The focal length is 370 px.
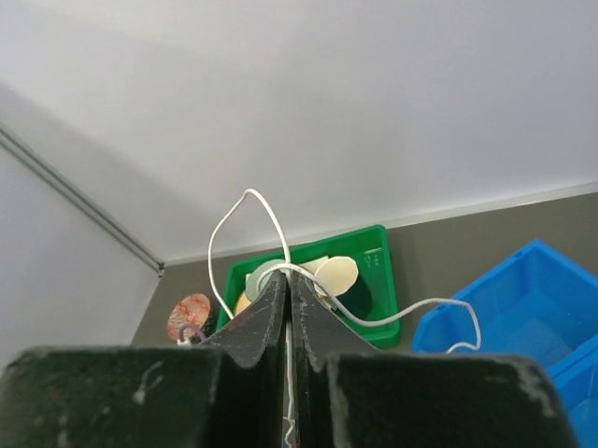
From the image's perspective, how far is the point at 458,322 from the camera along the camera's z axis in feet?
1.804

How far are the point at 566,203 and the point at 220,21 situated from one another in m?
0.685

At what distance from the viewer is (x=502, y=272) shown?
0.524m

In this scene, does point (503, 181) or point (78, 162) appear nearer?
point (503, 181)

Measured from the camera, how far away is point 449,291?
0.652m

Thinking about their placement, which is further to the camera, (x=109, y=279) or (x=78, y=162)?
(x=109, y=279)

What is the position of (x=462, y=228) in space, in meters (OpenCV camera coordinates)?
(0.325, 0.002, 0.728)

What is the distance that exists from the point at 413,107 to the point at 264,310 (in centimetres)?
61.1

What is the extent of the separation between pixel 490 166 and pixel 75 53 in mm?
795

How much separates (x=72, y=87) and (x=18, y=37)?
0.107 meters

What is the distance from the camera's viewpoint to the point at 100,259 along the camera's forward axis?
97.7 cm

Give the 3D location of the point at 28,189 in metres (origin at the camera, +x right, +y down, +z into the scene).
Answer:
(-0.628, -0.089, 0.841)

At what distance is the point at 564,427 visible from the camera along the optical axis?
30 millimetres

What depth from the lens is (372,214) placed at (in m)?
0.835

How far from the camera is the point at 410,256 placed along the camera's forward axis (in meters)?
0.739

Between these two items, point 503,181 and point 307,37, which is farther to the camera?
point 503,181

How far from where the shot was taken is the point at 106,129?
2.557 feet

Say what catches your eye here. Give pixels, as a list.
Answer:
- thin white flexible wire (248, 191)
